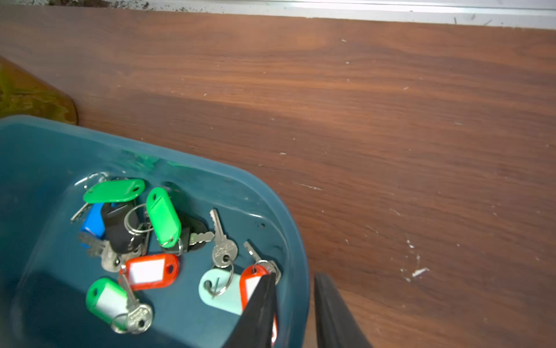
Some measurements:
Report the longest visible dimension of the green-tagged key at pixel [163, 215]. In centimetres, please. Number only. 4.4
Along the viewing direction, how far away is the green-tagged key at pixel [163, 215]? In centimetres, please. Number only. 15.0
